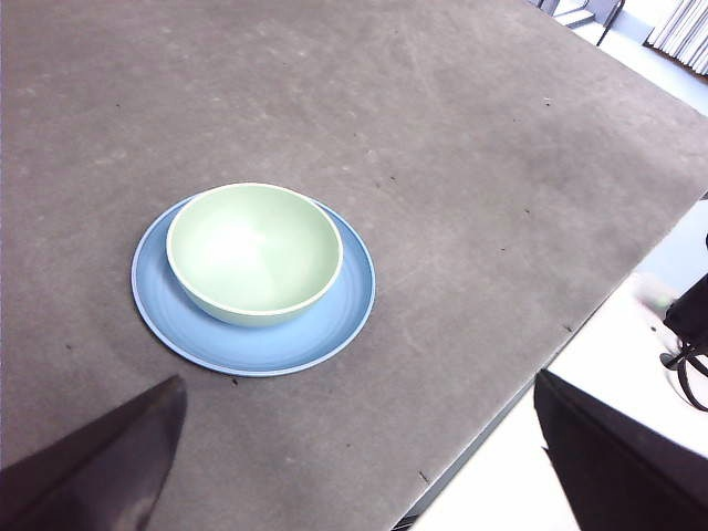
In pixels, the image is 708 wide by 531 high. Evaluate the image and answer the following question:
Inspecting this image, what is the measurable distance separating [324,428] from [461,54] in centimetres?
64.4

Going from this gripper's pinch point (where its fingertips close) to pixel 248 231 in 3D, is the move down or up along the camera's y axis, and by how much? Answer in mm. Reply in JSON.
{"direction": "up", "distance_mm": 61}

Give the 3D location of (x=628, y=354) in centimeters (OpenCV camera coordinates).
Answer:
(25.6, 8.5, 48.5)

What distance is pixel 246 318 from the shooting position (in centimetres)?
37.1

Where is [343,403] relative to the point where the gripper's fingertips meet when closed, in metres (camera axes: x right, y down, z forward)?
(-0.016, 0.079, 0.272)

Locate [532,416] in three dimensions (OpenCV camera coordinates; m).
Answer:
(0.143, 0.127, 0.424)

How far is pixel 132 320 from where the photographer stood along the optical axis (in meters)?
0.400

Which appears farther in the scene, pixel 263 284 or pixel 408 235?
pixel 408 235

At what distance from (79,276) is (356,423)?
0.256 meters

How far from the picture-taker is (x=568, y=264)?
549mm

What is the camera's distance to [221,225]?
44.2 cm

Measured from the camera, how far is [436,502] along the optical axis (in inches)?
14.37

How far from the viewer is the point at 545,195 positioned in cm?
61.8

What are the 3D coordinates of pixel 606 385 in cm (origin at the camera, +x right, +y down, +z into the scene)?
(22.1, 10.8, 45.7)

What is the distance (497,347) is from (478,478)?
12.1 cm

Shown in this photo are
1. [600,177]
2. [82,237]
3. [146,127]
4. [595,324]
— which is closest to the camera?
[82,237]

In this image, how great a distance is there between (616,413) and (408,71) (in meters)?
0.703

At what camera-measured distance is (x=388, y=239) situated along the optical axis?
51.3 centimetres

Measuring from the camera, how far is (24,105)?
519 millimetres

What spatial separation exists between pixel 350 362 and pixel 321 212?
0.429 feet

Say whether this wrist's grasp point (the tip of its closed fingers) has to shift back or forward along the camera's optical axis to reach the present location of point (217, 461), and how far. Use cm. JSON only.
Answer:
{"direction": "forward", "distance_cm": 22.6}

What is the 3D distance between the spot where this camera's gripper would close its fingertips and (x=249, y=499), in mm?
262

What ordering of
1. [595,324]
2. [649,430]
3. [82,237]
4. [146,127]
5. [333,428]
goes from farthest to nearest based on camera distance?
1. [146,127]
2. [595,324]
3. [82,237]
4. [333,428]
5. [649,430]

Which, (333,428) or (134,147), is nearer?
(333,428)

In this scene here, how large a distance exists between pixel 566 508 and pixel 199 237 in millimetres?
360

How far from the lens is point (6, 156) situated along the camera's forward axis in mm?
472

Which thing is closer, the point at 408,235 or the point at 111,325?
the point at 111,325
